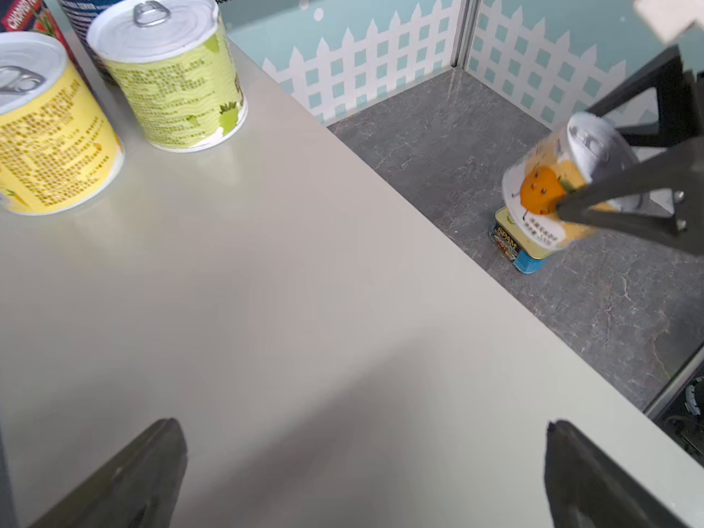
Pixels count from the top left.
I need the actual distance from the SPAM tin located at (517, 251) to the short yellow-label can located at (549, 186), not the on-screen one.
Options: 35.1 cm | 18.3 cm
35.1 cm
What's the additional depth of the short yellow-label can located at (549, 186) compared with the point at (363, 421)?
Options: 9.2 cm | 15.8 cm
9.2 cm
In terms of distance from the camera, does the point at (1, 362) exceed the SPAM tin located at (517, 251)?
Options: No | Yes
No
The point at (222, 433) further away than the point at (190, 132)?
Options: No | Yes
No
